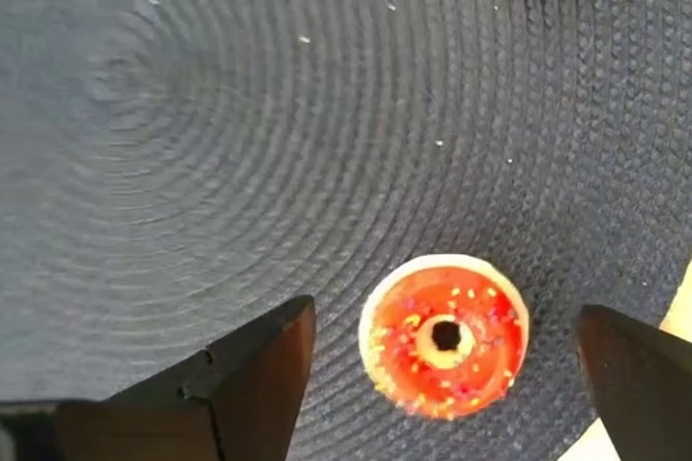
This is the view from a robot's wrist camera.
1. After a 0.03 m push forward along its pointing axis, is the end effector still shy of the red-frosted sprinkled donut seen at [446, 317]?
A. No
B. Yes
A
